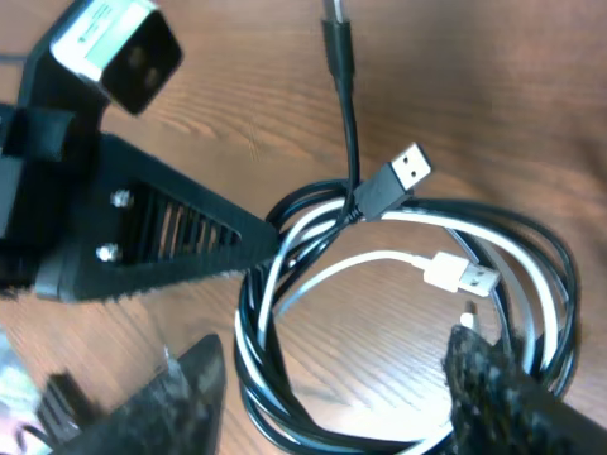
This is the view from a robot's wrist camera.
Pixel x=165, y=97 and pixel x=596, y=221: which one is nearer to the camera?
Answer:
pixel x=596, y=221
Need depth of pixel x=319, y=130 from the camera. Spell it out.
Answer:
four hundred one millimetres
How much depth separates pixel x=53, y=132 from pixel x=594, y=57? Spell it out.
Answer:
one hundred fourteen millimetres
